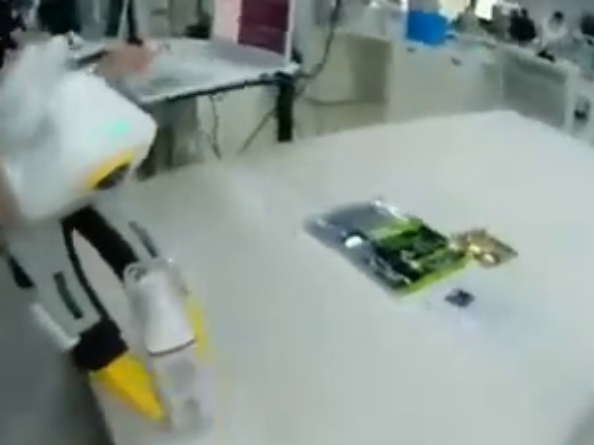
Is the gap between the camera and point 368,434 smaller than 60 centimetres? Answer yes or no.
Yes
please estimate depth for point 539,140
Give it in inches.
34.8 inches
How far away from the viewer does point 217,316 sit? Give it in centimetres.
34.8 centimetres
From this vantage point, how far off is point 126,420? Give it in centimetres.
25.2 centimetres
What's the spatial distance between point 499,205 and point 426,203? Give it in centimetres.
11.6 centimetres
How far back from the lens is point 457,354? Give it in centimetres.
30.8 centimetres
